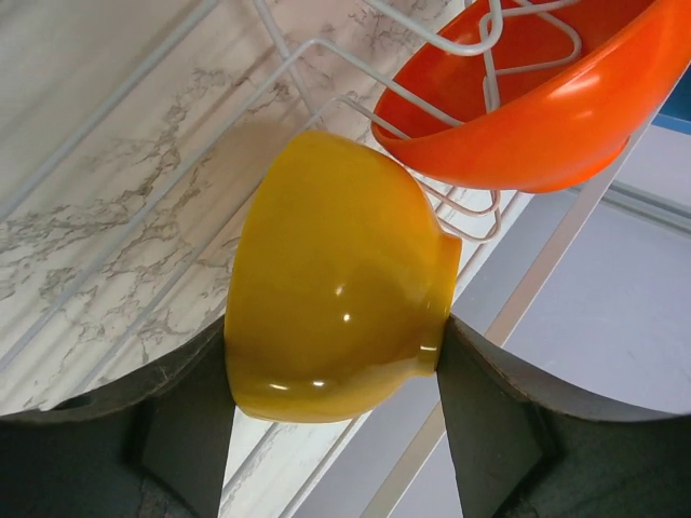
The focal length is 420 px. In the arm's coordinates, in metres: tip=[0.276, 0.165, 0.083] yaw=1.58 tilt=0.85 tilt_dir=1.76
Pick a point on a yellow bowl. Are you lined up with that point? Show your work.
Yellow bowl: pixel (347, 264)
Where the gripper would land if lowered vertically: (211, 231)
Offset right in the picture: about -0.008 m (measured in the arm's xy plane; from this camera angle, the point appears right of the landing spot)
Offset up in the picture: about 0.037 m (measured in the arm's xy plane; from this camera angle, the point appears below the landing spot)
Picture right, in the arm's axes = (cos(yaw), sin(yaw)) = (cos(1.58), sin(1.58)) = (-0.009, 1.000)
Picture up, in the arm's axes = (-sin(yaw), cos(yaw)) = (-1.000, -0.009)
Move = offset right * picture right + offset up * picture up = -0.008 * (-0.009, 1.000) + 0.037 * (-1.000, -0.009) = (-0.037, -0.008) m
Goal = tip + move = (0.276, 0.165) + (-0.037, -0.008) = (0.239, 0.157) m
Length of the move = sqrt((-0.037)^2 + (-0.008)^2) = 0.038 m
Lined up (within 0.02 m)? 0.038 >= 0.02, so no
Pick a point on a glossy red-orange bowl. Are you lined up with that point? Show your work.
Glossy red-orange bowl: pixel (565, 119)
Where the gripper would land if lowered vertically: (211, 231)
Offset right in the picture: about 0.045 m
Offset up in the picture: about 0.070 m
Picture right, in the arm's axes = (cos(yaw), sin(yaw)) = (cos(1.58), sin(1.58)) = (-0.009, 1.000)
Picture up, in the arm's axes = (-sin(yaw), cos(yaw)) = (-1.000, -0.009)
Move = offset right * picture right + offset up * picture up = 0.045 * (-0.009, 1.000) + 0.070 * (-1.000, -0.009) = (-0.070, 0.044) m
Goal = tip + move = (0.276, 0.165) + (-0.070, 0.044) = (0.206, 0.209) m
Length of the move = sqrt((-0.070)^2 + 0.044^2) = 0.083 m
Lined up (within 0.02 m)? 0.083 >= 0.02, so no
